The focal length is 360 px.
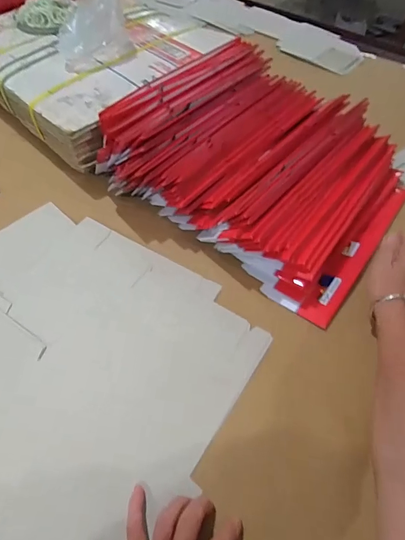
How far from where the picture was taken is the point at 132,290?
52.9 centimetres

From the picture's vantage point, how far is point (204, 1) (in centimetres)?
115.8

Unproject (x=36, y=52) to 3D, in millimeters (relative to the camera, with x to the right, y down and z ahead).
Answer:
(-340, -445, 729)

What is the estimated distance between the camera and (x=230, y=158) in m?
0.577

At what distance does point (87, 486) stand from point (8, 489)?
85 mm

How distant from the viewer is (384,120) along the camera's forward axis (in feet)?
2.628

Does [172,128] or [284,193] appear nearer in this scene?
[284,193]

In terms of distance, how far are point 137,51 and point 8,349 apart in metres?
0.613

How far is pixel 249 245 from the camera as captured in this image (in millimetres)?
493

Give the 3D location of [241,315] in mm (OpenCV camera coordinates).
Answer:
(56, 66, 524)

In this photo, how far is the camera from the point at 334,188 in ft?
1.832

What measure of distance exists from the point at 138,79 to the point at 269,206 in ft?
1.259

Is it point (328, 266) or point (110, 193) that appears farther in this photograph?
point (110, 193)

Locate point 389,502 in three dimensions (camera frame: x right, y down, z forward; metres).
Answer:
(0.162, 0.201, 0.316)

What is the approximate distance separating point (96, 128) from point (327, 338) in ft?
1.652

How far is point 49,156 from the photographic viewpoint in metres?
0.711

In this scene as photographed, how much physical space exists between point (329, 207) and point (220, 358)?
0.276 m

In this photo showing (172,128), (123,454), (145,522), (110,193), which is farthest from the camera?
(110,193)

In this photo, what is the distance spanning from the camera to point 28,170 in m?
0.692

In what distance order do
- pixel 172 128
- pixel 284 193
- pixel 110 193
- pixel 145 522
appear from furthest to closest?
pixel 110 193
pixel 172 128
pixel 284 193
pixel 145 522

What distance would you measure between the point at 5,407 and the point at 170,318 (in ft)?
0.746

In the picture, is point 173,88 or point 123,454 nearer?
point 123,454

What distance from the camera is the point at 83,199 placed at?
648 mm
